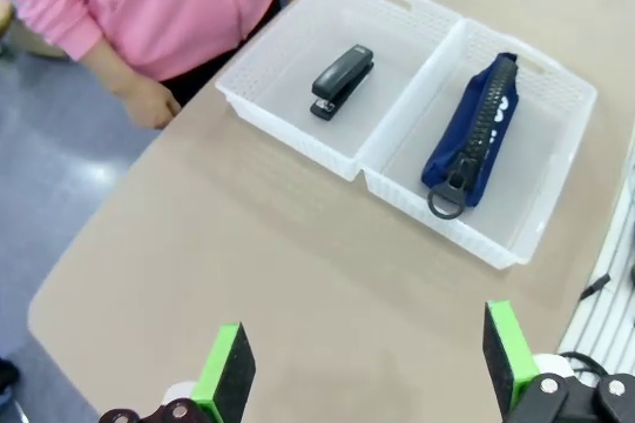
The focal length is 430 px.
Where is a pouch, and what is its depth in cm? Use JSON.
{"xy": [473, 134], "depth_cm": 44.2}
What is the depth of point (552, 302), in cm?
46.2
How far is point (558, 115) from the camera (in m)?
0.563
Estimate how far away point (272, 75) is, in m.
0.596
